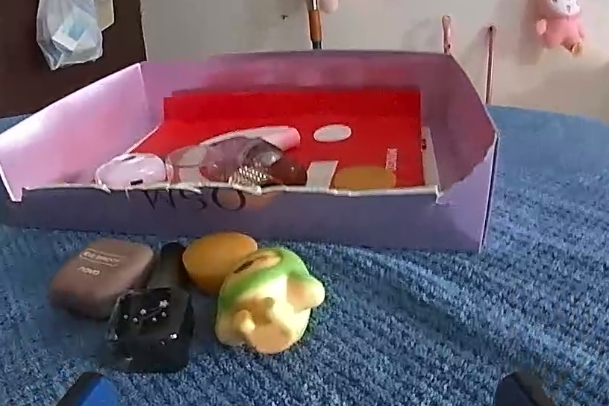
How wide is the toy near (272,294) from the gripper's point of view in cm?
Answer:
3.6
